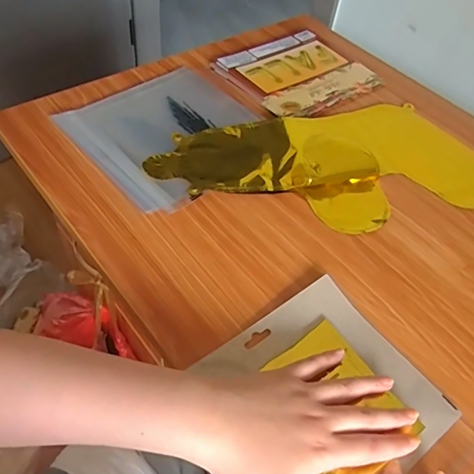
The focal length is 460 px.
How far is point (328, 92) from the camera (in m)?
0.645
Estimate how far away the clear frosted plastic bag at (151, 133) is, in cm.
56.7
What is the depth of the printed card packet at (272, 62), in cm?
68.4
